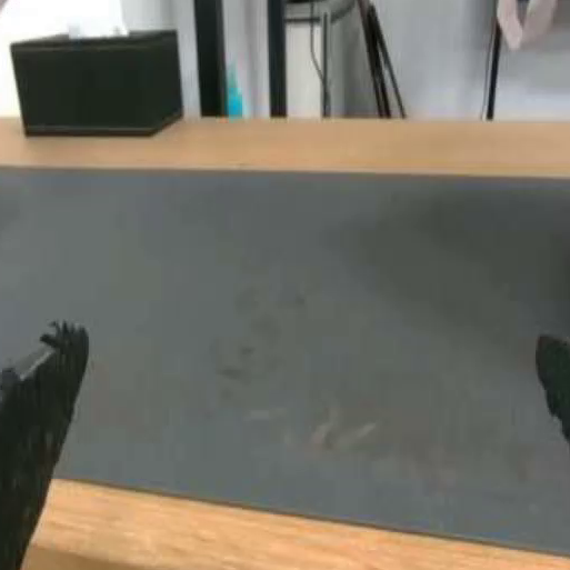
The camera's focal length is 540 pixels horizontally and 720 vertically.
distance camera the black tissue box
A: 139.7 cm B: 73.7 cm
B
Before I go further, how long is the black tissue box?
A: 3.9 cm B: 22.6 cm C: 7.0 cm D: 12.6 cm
B
